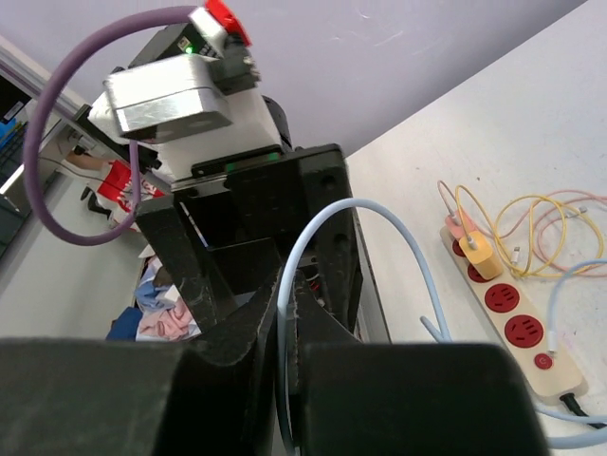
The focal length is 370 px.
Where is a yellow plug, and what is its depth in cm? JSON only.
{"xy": [484, 258], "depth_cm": 41.6}
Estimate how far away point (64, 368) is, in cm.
3.3
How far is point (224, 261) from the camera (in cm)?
22.1
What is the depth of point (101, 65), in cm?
68.5
